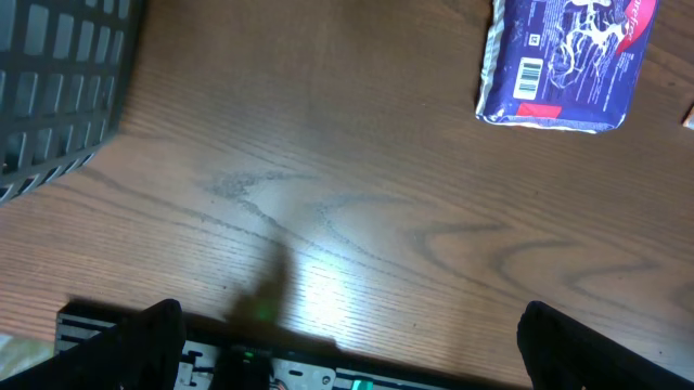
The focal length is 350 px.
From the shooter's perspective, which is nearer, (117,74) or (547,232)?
(117,74)

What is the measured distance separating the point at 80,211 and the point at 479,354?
1.556ft

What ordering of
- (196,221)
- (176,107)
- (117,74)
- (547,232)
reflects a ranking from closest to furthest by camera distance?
(117,74)
(176,107)
(196,221)
(547,232)

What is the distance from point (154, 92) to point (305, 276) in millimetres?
238

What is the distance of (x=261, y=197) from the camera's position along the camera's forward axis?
0.362 metres

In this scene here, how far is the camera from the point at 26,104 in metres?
0.198

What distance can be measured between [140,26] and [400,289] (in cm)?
36.9

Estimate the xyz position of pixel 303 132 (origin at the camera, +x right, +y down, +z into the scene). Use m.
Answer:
(-0.046, -0.063, 0.349)

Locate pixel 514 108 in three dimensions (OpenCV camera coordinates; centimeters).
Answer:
(14.2, -7.5, 30.0)

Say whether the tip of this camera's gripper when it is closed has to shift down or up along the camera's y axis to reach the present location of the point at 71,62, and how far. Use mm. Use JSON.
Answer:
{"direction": "up", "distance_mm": 121}

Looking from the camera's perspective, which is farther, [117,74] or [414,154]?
[414,154]

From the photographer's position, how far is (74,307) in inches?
14.48

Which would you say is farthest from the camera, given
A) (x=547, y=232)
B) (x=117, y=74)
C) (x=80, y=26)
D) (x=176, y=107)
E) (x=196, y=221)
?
(x=547, y=232)

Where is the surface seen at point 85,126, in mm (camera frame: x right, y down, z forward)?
(-204, -54, 269)

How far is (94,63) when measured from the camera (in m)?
0.256

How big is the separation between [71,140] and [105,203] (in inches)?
4.49

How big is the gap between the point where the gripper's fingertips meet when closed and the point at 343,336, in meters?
0.341

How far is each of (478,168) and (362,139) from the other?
12.8 centimetres

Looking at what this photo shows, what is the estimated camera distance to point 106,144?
0.338 meters

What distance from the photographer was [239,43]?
1.065 feet

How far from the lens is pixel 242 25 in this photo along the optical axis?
0.321 m

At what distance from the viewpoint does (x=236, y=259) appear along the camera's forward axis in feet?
1.235

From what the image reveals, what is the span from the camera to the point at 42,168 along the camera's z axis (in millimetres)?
231

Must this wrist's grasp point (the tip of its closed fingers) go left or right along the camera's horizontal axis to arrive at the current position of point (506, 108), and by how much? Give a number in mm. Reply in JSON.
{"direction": "right", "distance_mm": 136}

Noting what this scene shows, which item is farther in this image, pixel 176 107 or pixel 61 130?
pixel 176 107

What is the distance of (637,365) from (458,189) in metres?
0.323

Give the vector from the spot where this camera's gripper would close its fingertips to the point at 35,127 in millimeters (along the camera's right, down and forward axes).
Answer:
(-189, -75, 116)
